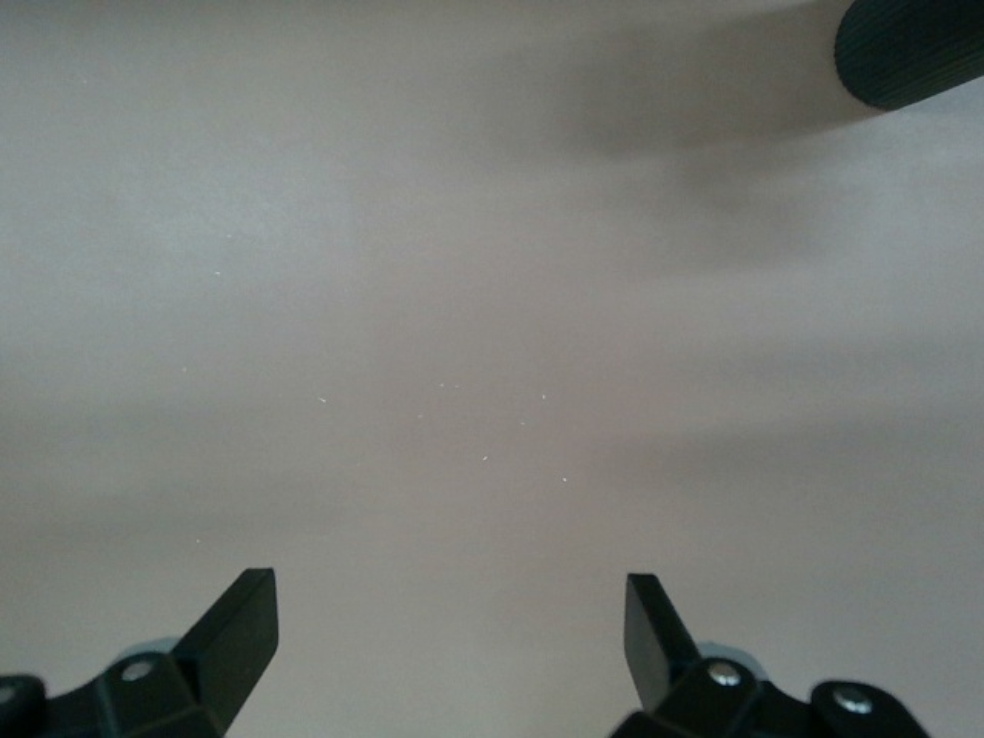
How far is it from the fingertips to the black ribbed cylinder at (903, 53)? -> Straight-line range from the fingertips to the black ribbed cylinder at (903, 53): 44.5cm.
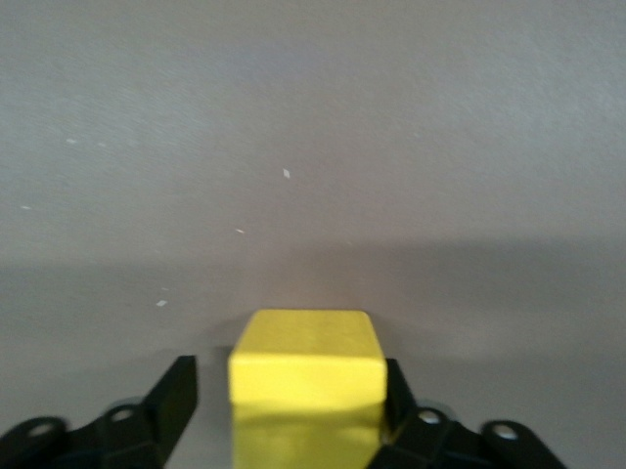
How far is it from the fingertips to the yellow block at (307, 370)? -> Straight-line range from the fingertips to the yellow block at (307, 370): 5.1cm.
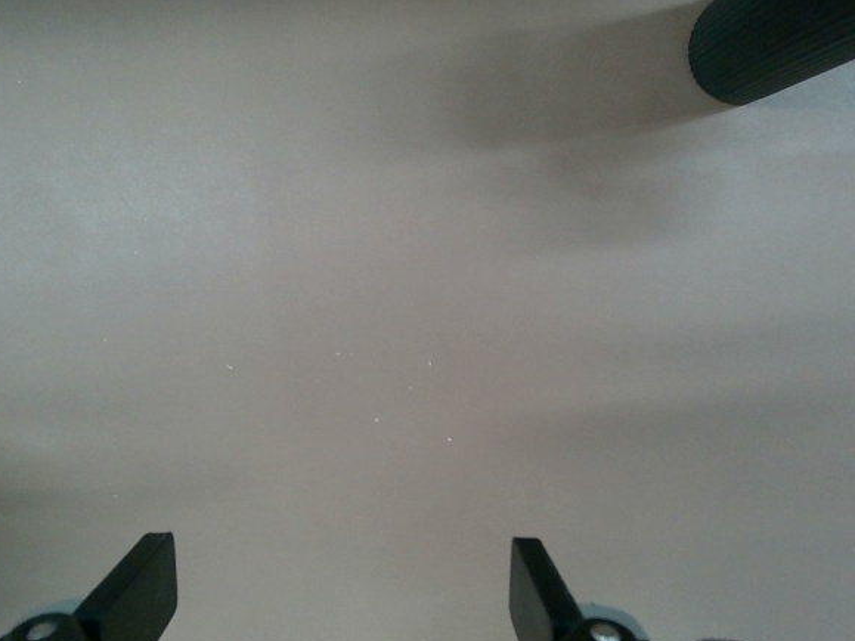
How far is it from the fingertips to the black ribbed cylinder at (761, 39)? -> Straight-line range from the fingertips to the black ribbed cylinder at (761, 39): 44.4cm.
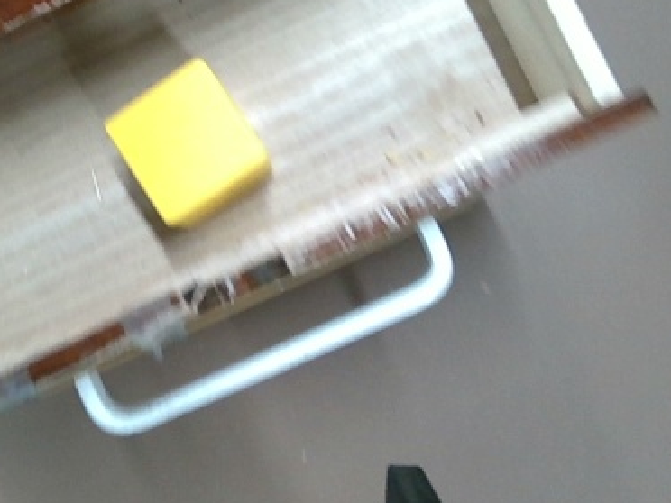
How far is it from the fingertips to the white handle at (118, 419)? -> Straight-line range from the fingertips to the white handle at (118, 419): 13.8cm.
